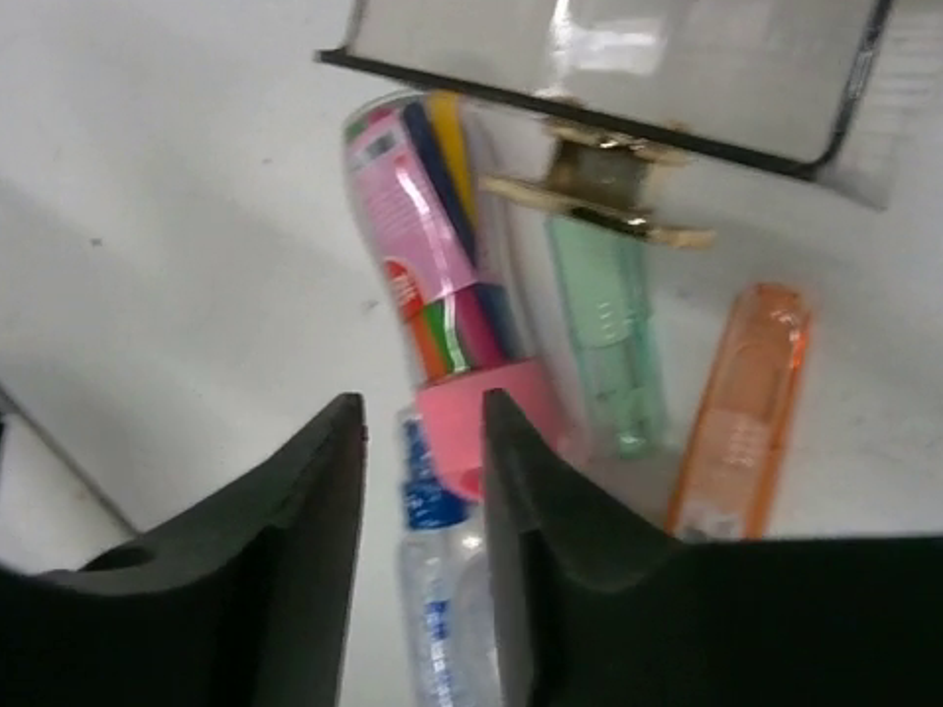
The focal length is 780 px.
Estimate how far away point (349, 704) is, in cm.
32.6
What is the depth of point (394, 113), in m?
0.246
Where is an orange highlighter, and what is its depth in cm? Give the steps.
Pixel: (733, 457)
Edge pixels: (701, 405), (787, 426)
Apparent span = √((787 - 701)² + (426 - 405)²) = 89 px
Physical span ≈ 2.3 cm
Depth = focal length · physical span / apparent span = 780 · 2.3 / 89 = 20.2 cm
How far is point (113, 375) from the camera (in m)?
0.424
